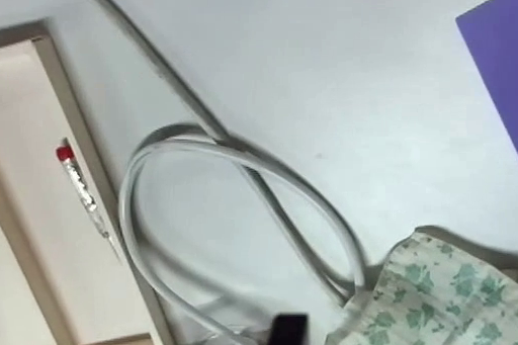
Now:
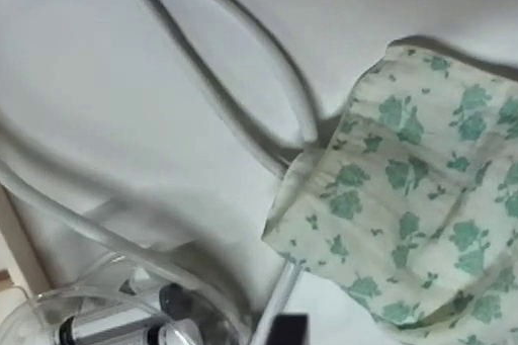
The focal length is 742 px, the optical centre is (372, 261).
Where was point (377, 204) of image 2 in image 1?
[399, 338]
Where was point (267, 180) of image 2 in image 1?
[328, 297]
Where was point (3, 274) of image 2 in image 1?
[145, 336]
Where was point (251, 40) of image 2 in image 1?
[326, 217]
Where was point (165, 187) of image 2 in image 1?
[259, 294]
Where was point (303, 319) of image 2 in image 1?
on the gripper
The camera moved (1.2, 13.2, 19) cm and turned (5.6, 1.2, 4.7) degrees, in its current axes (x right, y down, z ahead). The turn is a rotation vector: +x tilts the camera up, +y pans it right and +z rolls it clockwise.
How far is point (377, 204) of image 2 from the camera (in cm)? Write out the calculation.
Same point in image 1: (399, 338)
Lens distortion: small
Corrected for the turn = (399, 338) rotated by (-5.6, -1.2, -4.7) degrees = (393, 410)
Parallax in y = 410 - 204 = 206 px
Pixels from centre = 410 - 261 = 149 px
Depth = (focal length * move down - pixels from centre * move ahead) / parallax = (742 * 13.2 - 149 * 19) / 206 = (9794.4 - 2831) / 206 = 6963.4 / 206 = 33.8 cm
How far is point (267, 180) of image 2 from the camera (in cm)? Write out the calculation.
Same point in image 1: (328, 297)
Lens distortion: small
Corrected for the turn = (328, 297) rotated by (-5.6, -1.2, -4.7) degrees = (318, 374)
Parallax in y = 374 - 180 = 194 px
Pixels from centre = 374 - 261 = 113 px
Depth = (focal length * move down - pixels from centre * move ahead) / parallax = (742 * 13.2 - 113 * 19) / 194 = (9794.4 - 2147) / 194 = 7647.4 / 194 = 39.4 cm
